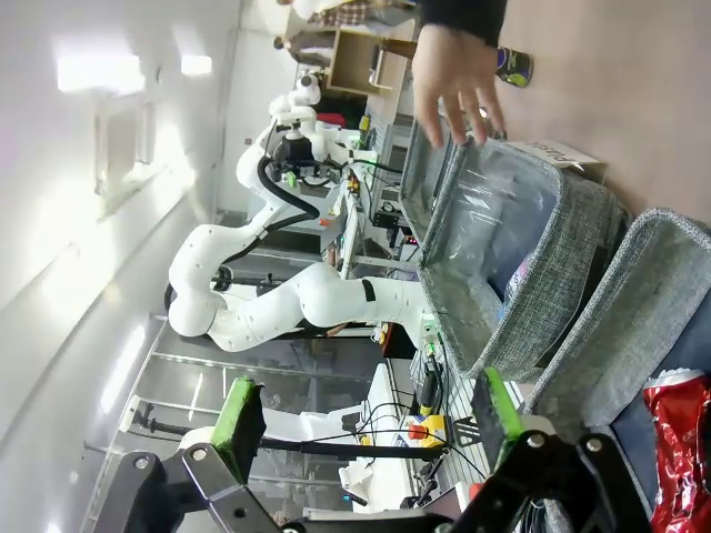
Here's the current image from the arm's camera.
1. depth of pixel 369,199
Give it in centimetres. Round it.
Its depth is about 238 centimetres.
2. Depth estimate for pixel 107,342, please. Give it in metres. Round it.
Depth: 2.71 metres.
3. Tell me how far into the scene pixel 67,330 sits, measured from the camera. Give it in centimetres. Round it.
Roughly 214 centimetres.
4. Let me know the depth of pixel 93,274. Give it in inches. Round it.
96 inches.
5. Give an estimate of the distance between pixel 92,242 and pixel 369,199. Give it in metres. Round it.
Estimated: 1.91 metres.
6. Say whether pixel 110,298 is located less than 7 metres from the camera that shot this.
yep
